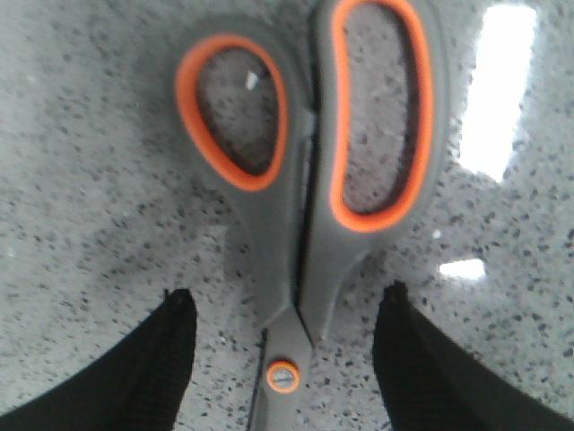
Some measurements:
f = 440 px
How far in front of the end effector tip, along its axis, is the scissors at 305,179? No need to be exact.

Still 1 inch.

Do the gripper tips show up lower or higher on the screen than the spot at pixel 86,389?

In the frame, the gripper tips appear higher than the spot at pixel 86,389.

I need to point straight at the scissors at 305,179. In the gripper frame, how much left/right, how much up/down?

Go 0.2 inches to the right and 1.2 inches up.

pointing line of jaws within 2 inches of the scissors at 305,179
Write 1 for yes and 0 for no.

1

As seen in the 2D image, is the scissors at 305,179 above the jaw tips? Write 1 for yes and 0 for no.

1.

